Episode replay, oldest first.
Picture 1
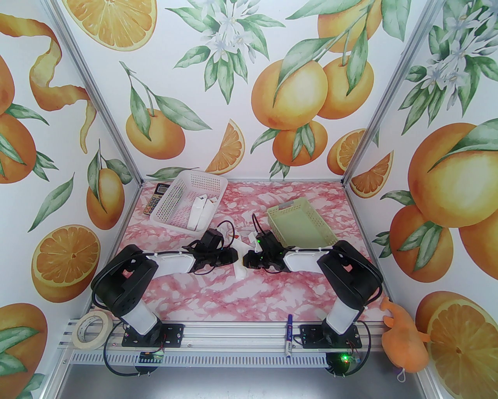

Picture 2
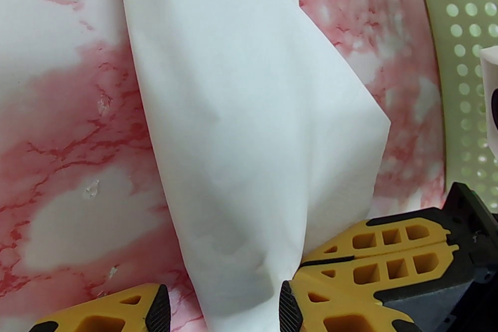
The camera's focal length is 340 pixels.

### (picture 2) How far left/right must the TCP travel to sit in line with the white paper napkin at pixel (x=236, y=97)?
9 millimetres right

